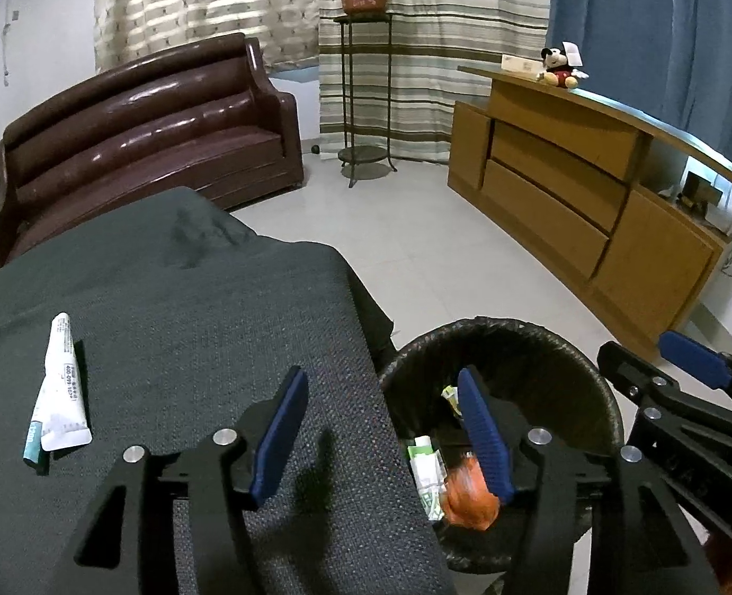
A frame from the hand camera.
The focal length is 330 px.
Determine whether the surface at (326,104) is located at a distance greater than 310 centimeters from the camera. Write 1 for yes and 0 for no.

0

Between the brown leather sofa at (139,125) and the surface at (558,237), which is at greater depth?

brown leather sofa at (139,125)

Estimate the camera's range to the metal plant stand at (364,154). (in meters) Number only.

1.729

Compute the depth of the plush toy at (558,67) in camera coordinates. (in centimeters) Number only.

85.2

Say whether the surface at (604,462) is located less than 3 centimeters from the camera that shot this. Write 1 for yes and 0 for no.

0

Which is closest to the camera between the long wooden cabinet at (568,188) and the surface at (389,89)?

long wooden cabinet at (568,188)

